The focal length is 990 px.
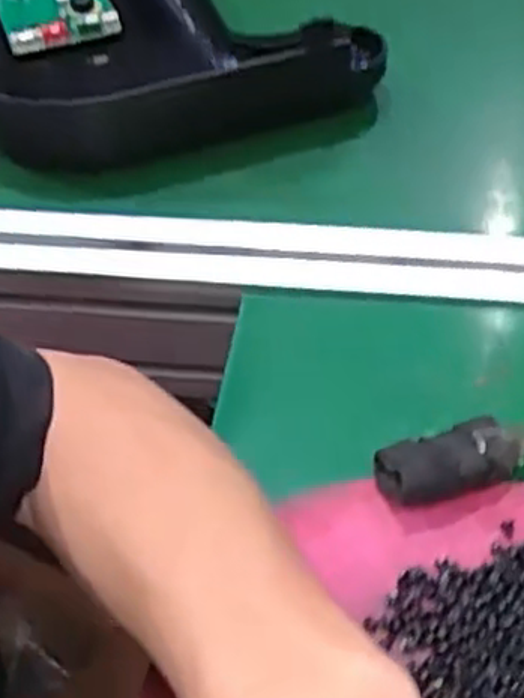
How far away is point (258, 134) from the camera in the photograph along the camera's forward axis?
0.514m

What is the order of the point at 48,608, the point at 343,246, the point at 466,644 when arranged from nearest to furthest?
the point at 466,644 → the point at 343,246 → the point at 48,608

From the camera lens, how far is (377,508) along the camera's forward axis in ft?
1.142

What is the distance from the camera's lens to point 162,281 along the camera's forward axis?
1.501ft

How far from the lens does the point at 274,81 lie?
1.629 feet

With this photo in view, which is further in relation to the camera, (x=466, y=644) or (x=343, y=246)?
(x=343, y=246)

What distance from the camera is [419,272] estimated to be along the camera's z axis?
17.68 inches

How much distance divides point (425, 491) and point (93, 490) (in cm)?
11.4

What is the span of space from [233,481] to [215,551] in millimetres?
34

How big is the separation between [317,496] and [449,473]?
5.0cm

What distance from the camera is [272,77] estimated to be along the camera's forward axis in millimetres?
495

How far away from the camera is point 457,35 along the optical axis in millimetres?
1196

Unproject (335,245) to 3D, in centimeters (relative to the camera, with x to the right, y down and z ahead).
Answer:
(3.4, -4.5, 46.0)

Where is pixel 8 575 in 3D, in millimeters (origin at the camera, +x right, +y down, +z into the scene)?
(-257, 232, 1000)

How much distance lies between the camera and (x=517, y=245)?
44.6 cm

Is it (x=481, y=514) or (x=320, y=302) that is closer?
(x=481, y=514)

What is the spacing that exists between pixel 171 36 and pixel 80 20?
0.169ft

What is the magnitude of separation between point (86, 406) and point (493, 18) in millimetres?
931

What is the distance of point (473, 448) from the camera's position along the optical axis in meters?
0.344

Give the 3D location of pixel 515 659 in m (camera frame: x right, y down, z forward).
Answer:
(0.080, 0.098, 0.298)

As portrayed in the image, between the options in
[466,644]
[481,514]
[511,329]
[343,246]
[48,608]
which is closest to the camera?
[466,644]

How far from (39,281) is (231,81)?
0.129m
